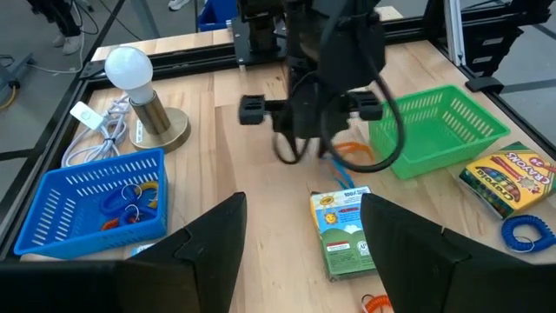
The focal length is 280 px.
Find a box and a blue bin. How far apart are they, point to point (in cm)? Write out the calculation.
Box: at (334, 205), depth ≈ 33.3 cm
Blue bin: at (76, 224), depth ≈ 36.9 cm
Difference in the image plane ≈ 33.7 cm
Depth difference = 36.9 - 33.3 = 3.6 cm
Straight-line distance = √(difference in the image plane² + depth difference²) = √(33.7² + 3.6²) = 33.9 cm
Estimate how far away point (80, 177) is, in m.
0.373
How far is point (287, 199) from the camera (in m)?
0.379
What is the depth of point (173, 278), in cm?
5.0
